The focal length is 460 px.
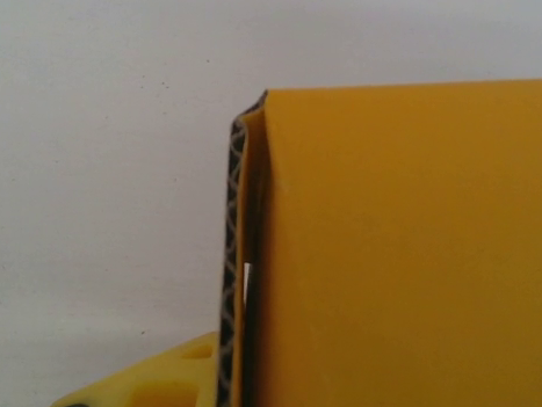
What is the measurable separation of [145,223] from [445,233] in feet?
0.504

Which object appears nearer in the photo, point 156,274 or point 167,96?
point 156,274

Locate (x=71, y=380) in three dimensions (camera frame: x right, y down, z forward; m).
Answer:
(-0.078, 0.069, 0.173)

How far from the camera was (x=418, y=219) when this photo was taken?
0.225 feet

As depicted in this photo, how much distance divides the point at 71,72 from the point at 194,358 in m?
0.177

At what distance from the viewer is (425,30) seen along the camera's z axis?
0.282m

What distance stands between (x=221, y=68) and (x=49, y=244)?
12.0 cm

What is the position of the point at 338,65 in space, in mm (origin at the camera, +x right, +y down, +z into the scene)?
(37, -77, 255)

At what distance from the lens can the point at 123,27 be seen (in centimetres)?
22.2

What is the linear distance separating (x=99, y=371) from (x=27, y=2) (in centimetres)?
17.7

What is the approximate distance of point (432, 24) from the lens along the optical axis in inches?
11.23

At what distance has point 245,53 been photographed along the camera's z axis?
23.9 cm

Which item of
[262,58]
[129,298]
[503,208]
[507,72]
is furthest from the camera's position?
[507,72]

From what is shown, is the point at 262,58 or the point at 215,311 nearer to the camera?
the point at 215,311

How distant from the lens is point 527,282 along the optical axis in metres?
0.065

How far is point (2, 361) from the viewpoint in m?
0.167

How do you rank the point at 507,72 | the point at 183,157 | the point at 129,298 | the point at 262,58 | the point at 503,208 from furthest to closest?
the point at 507,72, the point at 262,58, the point at 183,157, the point at 129,298, the point at 503,208

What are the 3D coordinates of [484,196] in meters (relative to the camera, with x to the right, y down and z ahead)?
(0.032, -0.001, 0.071)

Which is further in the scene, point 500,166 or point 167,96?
point 167,96

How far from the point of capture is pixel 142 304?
18.9 centimetres

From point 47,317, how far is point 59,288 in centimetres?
1.2

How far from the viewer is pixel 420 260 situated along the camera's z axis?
0.215ft
